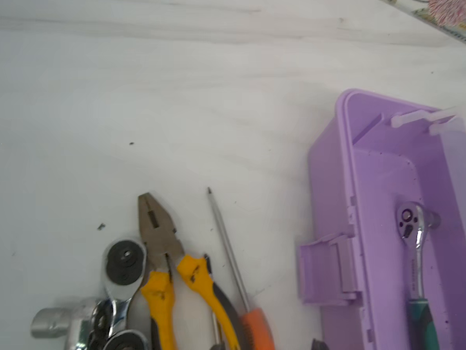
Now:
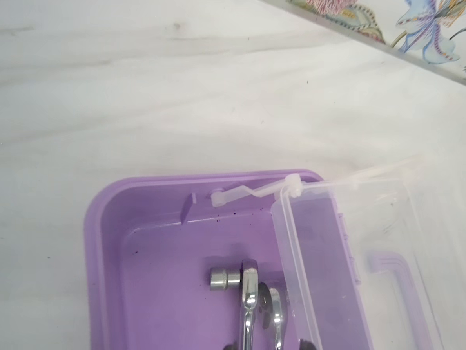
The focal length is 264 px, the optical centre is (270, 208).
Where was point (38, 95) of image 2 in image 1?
[264, 51]
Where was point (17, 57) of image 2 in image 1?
[253, 27]
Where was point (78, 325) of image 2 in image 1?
[285, 195]
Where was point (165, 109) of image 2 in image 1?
[335, 73]
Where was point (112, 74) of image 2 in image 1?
[303, 45]
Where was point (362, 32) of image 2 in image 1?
out of view
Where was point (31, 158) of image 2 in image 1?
[261, 88]
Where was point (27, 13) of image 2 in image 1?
[258, 1]
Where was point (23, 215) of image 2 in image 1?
[257, 120]
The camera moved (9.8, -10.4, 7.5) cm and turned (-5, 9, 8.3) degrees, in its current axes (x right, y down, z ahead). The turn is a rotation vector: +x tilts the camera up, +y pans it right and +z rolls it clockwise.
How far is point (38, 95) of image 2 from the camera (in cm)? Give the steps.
Match in image 1: (264, 51)
Lens distortion: small, but non-square pixels can throw off triangulation
Estimated depth ≈ 20.0 cm
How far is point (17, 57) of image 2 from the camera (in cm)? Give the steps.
Match in image 1: (253, 27)
Lens distortion: small, but non-square pixels can throw off triangulation
Estimated depth ≈ 20.0 cm
